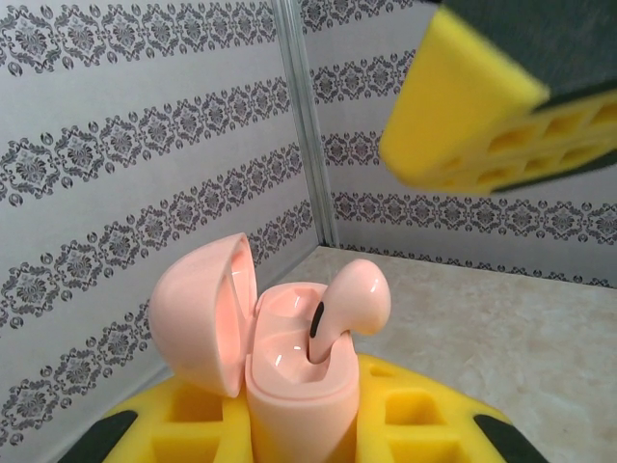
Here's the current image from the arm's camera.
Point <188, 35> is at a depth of 0.594 m.
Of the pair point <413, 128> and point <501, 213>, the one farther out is point <501, 213>.
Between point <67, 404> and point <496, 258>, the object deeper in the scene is point <496, 258>.
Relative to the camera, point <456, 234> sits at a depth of 0.742 m.
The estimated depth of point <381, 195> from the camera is 0.806 m.
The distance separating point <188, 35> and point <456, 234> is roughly 0.595 m.
